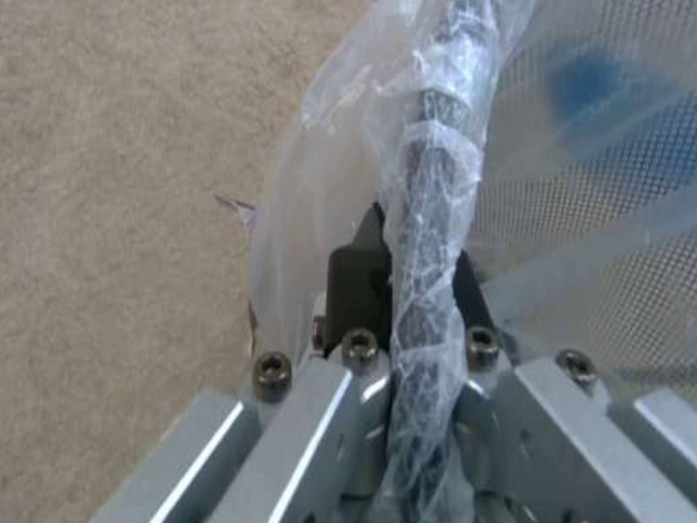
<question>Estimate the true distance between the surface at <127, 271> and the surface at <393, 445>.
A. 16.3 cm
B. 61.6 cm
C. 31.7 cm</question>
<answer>C</answer>
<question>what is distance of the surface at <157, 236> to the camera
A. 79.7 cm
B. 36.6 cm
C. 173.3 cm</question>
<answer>B</answer>
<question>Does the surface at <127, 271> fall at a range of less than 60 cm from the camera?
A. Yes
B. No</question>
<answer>A</answer>
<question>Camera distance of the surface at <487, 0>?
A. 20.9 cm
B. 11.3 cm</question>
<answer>B</answer>
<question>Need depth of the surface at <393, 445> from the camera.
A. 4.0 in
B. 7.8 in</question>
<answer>A</answer>
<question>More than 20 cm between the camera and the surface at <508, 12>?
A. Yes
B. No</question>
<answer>B</answer>
